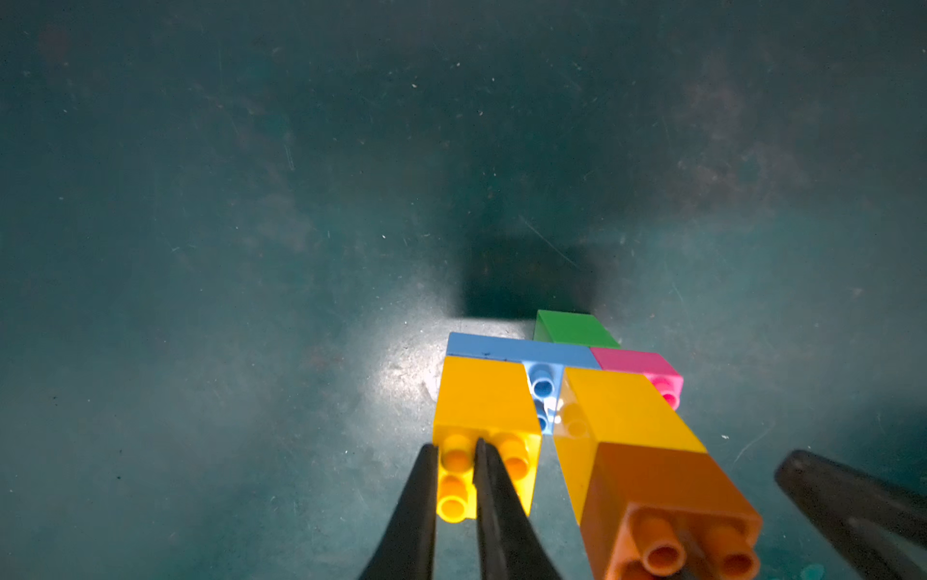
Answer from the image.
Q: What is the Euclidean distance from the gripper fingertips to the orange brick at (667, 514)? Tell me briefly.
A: Around 5.2 centimetres to the orange brick at (667, 514).
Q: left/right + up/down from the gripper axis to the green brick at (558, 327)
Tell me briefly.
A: Just 4.7 centimetres right and 0.1 centimetres up.
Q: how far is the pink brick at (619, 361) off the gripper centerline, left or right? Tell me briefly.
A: Should be 6.3 centimetres right.
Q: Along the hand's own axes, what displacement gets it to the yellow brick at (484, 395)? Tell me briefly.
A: Estimate: 0.8 centimetres right, 1.2 centimetres up and 1.5 centimetres forward.
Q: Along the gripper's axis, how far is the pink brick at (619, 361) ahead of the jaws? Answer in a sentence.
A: The pink brick at (619, 361) is 3.9 centimetres ahead.
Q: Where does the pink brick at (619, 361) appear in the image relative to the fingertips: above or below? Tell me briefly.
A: In the image, the pink brick at (619, 361) is above the fingertips.
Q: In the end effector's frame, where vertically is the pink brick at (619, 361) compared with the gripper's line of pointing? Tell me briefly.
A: 0.5 centimetres up in the wrist view.
